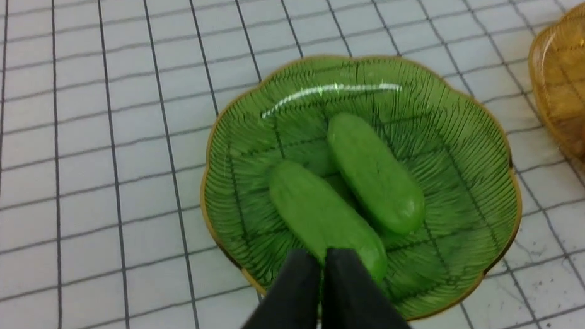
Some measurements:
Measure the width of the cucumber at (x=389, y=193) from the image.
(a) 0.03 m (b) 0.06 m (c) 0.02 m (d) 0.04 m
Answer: d
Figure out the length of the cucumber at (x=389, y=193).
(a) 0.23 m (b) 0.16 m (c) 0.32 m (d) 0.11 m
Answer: d
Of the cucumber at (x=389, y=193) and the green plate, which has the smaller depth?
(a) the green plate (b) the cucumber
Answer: b
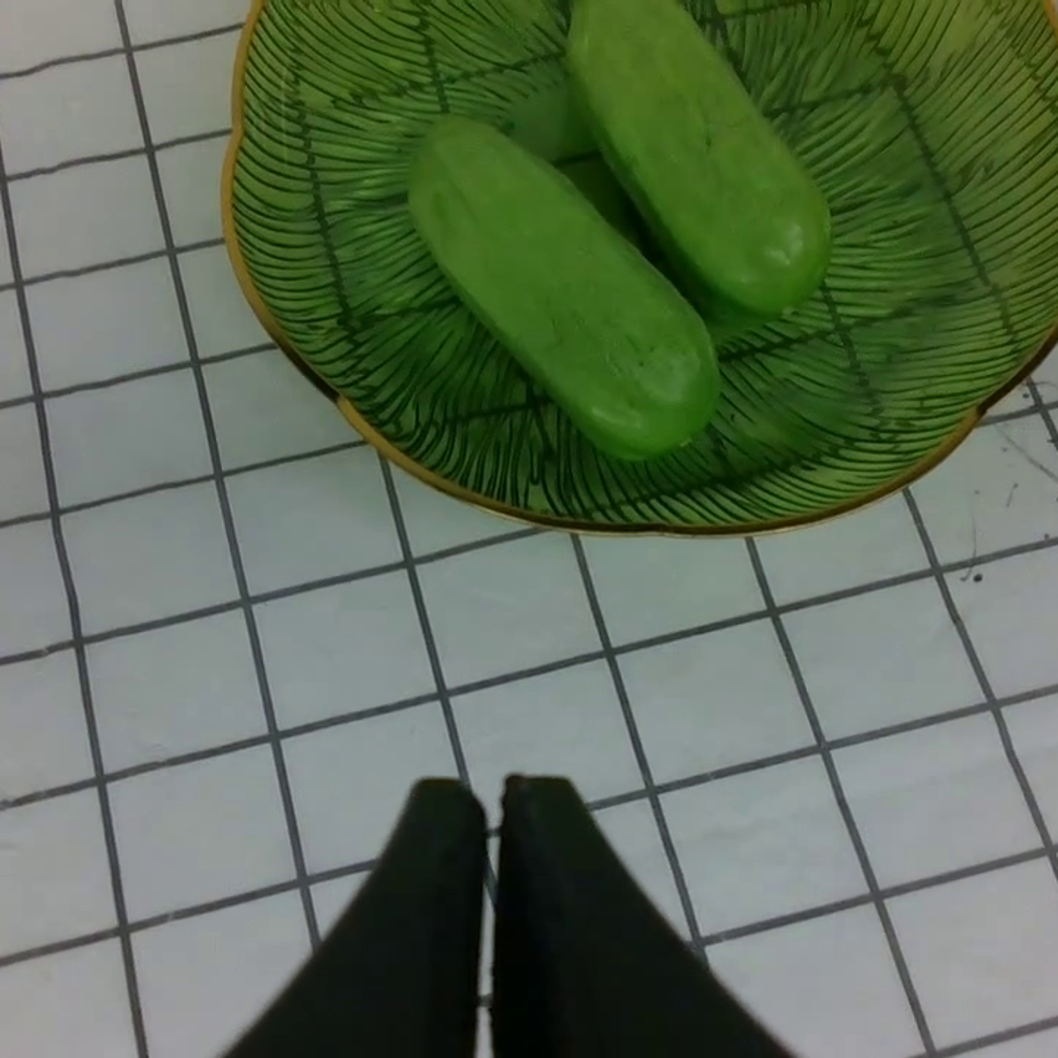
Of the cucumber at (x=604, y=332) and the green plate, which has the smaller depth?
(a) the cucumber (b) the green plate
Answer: a
